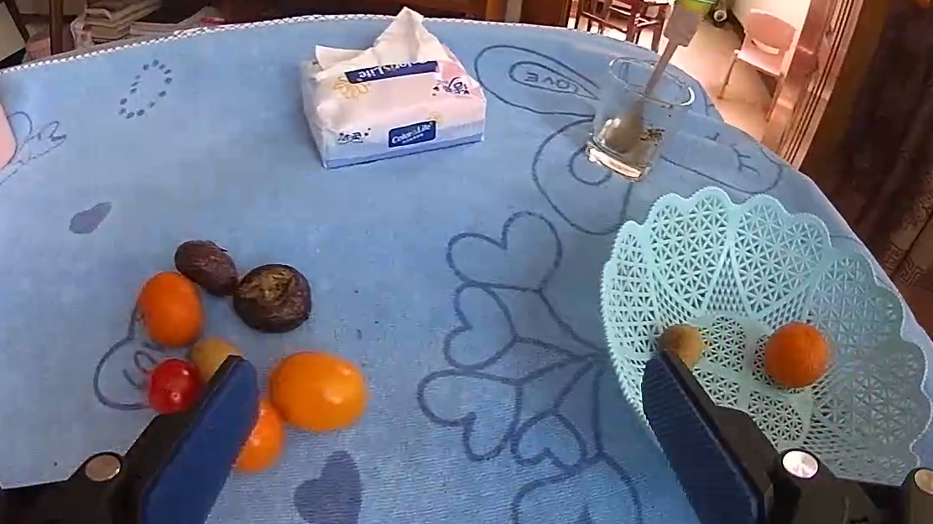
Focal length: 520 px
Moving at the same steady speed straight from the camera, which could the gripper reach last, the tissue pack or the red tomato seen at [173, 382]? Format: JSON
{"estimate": "the tissue pack"}
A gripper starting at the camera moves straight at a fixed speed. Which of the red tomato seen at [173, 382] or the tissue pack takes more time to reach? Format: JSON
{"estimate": "the tissue pack"}
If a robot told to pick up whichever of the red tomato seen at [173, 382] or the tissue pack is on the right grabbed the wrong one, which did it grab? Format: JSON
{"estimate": "the red tomato"}
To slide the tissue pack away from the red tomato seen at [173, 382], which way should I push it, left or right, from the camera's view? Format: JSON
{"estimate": "right"}
